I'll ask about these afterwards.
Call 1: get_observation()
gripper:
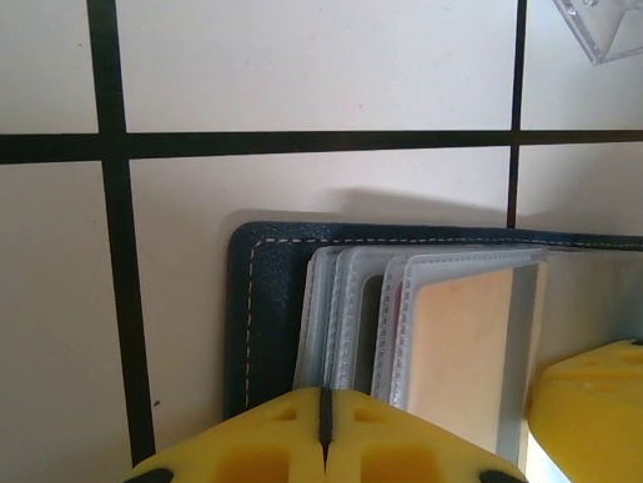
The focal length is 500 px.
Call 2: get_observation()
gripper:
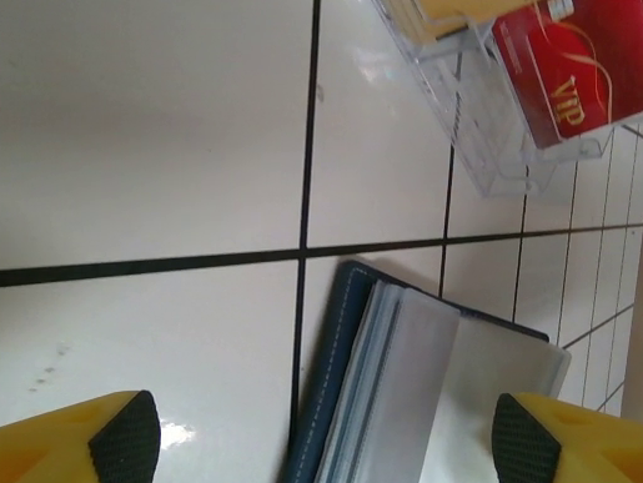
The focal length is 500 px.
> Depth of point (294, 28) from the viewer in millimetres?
158 mm
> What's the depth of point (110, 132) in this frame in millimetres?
119 mm
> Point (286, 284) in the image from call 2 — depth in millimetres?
169 mm
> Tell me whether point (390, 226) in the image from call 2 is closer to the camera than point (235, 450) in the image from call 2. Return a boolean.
false
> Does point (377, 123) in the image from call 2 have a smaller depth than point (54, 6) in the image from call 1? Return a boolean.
false
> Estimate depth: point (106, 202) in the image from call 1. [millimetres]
74 mm
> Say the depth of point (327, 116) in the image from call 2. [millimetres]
174 mm
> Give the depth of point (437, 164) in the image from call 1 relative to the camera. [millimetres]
113 mm
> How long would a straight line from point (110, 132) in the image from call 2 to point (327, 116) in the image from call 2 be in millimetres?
79 mm
